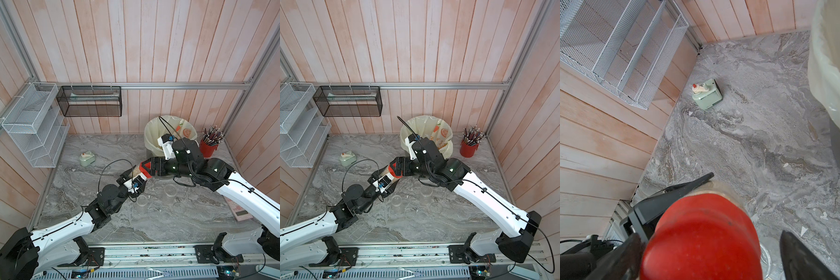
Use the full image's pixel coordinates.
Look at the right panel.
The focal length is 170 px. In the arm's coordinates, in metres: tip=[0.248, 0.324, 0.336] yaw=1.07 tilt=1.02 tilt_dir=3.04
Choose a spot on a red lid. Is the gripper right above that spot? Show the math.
Red lid: pixel (700, 248)
Where the gripper would land: (714, 242)
Offset right in the image ≈ 0.009 m (measured parallel to the ground, though from here the point appears left of the landing spot)
Offset up in the image ≈ -0.002 m
Image right, in the arm's axes = (cos(yaw), sin(yaw)) = (cos(1.07), sin(1.07)) = (0.480, 0.877)
Image up, in the arm's axes = (-sin(yaw), cos(yaw)) = (-0.877, 0.480)
Move = offset right × image right + offset up × image up = 0.009 × (0.480, 0.877) + (-0.002) × (-0.877, 0.480) = (0.006, 0.007) m
Goal = tip + move = (0.248, 0.324) + (0.006, 0.007) = (0.254, 0.331) m
Length of the move = √(0.006² + 0.007²) = 0.009 m
Lined up (within 0.02 m)? 0.009 < 0.02, so yes
